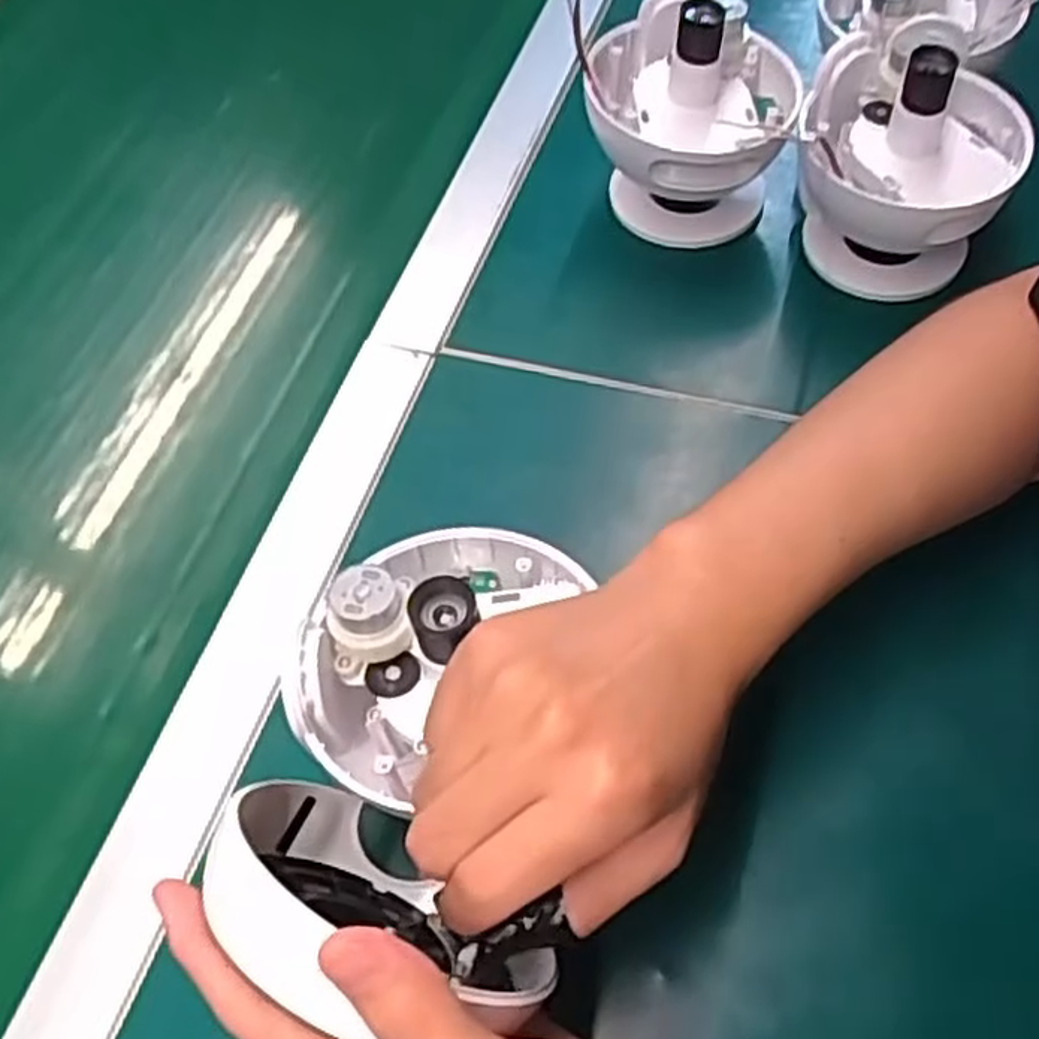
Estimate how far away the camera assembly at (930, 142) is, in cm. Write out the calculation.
Opposite edges: (919, 14), (919, 300)
Real size ≈ 15.6 cm
Size in pixels = 300 − 14 = 286 px
Focal length ≈ 980 px
Depth = focal length × real size / size in pixels = 980 × 15.6 / 286 = 53.5 cm
